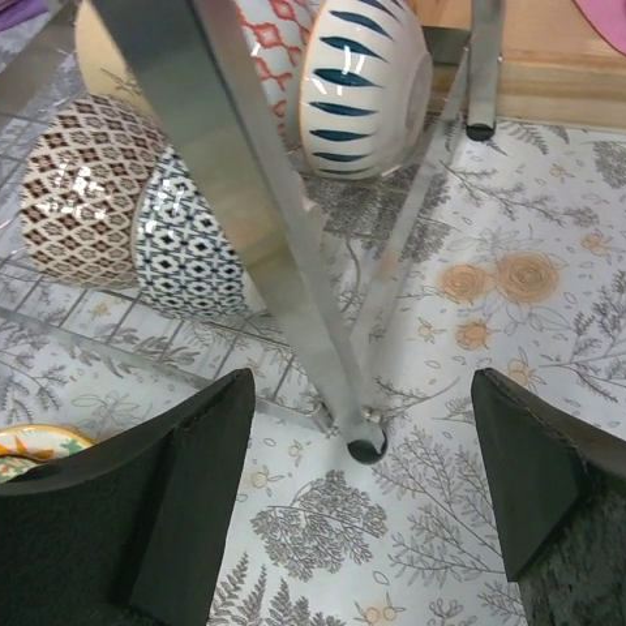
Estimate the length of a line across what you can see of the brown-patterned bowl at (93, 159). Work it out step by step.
Physical size ≈ 10.5 cm
Edge pixels: (67, 284), (108, 96)
Size in the image = √((108 − 67)² + (284 − 96)²) = 192 px
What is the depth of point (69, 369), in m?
0.354
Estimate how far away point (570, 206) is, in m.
0.354
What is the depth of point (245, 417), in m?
0.142
